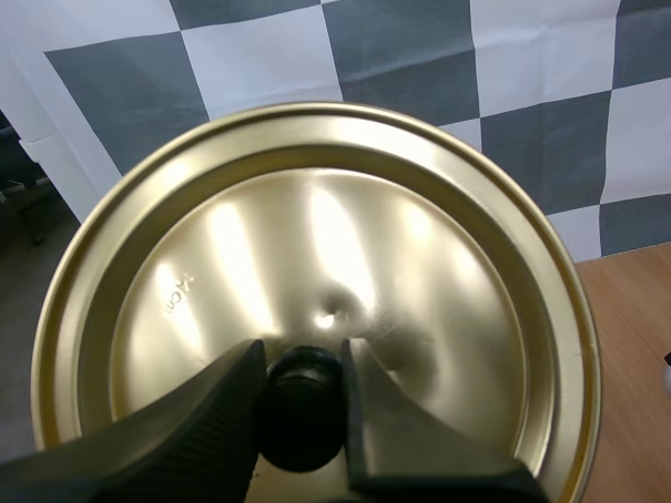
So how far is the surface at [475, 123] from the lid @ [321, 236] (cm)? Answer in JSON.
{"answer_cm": 42.6}
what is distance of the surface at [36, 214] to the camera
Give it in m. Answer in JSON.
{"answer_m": 2.837}
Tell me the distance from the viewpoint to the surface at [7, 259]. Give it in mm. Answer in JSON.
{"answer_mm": 2527}
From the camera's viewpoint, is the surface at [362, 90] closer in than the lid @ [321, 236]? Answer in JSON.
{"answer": false}
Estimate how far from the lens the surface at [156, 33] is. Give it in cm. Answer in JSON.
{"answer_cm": 46.2}
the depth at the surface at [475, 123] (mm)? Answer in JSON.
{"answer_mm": 514}
